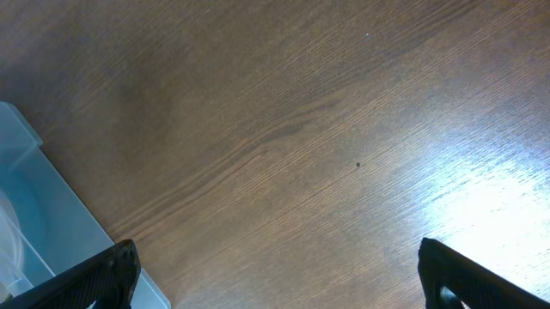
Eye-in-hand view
The range from the camera to the spot at pixel (547, 221) is 30.3 cm.
The distance of the spot at pixel (34, 141) from the container @ (35, 197) is about 7.5 cm.
Between the container @ (35, 197) and the spot at pixel (351, 137), the lens is nearest to the spot at pixel (351, 137).
The z-distance from the camera to the spot at pixel (135, 62) is 33.2 cm.
